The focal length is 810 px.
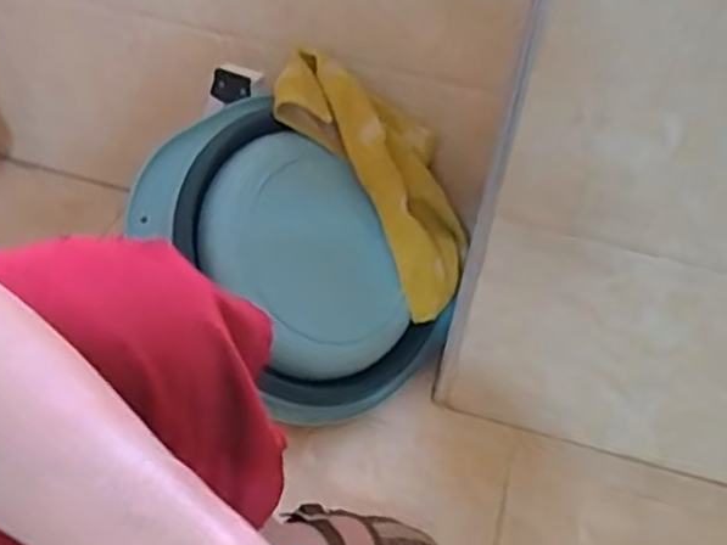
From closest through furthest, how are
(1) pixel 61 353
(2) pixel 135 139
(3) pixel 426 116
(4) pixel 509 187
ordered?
(1) pixel 61 353
(4) pixel 509 187
(3) pixel 426 116
(2) pixel 135 139

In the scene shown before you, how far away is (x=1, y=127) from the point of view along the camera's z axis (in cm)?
116.9

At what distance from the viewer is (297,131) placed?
0.891 meters

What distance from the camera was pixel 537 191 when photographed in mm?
731

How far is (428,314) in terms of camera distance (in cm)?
96.3

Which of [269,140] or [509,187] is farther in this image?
[269,140]

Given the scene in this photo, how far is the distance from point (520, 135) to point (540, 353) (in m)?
0.261

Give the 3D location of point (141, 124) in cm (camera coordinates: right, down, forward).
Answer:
(-30.4, -20.3, 109.2)

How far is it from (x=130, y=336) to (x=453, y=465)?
0.588 metres

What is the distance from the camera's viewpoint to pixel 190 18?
97.5 centimetres

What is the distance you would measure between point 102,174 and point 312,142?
0.428 meters

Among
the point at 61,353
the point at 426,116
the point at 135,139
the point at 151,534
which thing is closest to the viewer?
the point at 151,534

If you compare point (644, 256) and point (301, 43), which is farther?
point (301, 43)

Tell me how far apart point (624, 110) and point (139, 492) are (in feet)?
1.622

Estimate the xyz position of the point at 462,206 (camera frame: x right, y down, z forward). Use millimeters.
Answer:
(125, -85, 1026)

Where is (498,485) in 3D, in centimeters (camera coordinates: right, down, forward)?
(14.3, 22.7, 86.6)

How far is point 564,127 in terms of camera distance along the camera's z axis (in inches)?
26.49

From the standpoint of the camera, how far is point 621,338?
2.652 feet

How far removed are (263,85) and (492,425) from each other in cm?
47.7

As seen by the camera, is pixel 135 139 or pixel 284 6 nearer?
pixel 284 6

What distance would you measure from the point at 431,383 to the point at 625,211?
0.341 m

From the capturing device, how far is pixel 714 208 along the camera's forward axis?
0.694m

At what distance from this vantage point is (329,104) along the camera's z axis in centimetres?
88.5
